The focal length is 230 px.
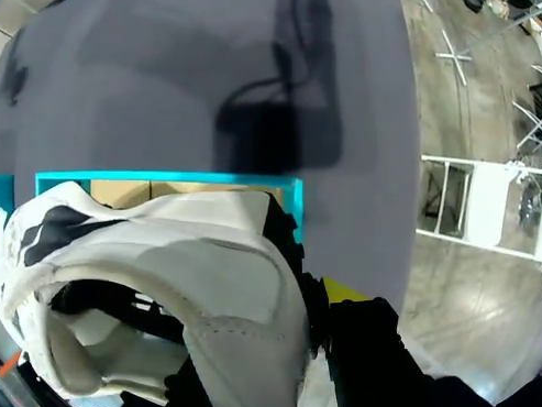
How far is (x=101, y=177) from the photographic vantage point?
202mm

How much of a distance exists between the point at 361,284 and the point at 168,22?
603mm

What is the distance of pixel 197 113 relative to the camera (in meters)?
0.33

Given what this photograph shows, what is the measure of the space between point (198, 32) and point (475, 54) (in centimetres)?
209.3

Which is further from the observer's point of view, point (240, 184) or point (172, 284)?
point (240, 184)

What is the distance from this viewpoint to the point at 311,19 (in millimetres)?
317

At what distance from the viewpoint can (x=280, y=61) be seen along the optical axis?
32.6cm

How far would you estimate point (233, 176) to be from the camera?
0.21m

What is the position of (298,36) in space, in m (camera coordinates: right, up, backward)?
(0.038, 0.283, -0.321)

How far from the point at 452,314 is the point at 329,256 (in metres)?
1.76

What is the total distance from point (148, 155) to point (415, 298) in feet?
5.22

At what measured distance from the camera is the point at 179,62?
32.3cm

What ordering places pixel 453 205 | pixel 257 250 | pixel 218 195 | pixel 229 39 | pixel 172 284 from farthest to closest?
pixel 453 205 > pixel 229 39 > pixel 218 195 > pixel 257 250 > pixel 172 284

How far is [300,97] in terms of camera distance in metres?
0.33

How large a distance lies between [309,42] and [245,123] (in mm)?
183

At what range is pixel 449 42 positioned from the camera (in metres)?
1.01

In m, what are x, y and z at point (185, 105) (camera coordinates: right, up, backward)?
(-0.142, 0.153, -0.331)

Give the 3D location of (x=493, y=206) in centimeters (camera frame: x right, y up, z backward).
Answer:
(103.3, -3.5, -72.0)

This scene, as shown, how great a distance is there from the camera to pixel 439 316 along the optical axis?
124.4cm

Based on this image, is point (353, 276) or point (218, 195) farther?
point (353, 276)

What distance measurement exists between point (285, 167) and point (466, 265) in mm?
1715

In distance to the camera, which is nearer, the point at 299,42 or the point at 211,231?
the point at 211,231

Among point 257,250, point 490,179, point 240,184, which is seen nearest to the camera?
point 257,250
